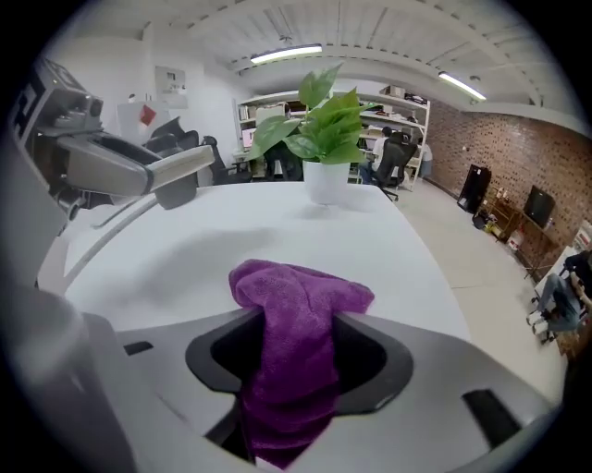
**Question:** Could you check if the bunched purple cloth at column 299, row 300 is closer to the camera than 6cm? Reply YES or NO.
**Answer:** NO

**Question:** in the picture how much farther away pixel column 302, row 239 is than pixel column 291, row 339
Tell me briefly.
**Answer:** 11.4cm farther.

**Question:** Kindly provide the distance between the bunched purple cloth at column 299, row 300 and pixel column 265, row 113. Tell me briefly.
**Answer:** Roughly 154.0cm.

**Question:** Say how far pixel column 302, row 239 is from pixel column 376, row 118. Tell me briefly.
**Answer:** 329.4cm or so.

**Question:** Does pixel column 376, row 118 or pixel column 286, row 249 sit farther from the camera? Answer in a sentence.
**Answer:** Pixel column 376, row 118 is further away.

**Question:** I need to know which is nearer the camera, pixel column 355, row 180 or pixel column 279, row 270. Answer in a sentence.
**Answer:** It's pixel column 279, row 270.

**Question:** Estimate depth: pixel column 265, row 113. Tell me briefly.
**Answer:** Around 101.0cm.

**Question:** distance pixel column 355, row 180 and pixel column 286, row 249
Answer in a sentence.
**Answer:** It's about 323.5cm.

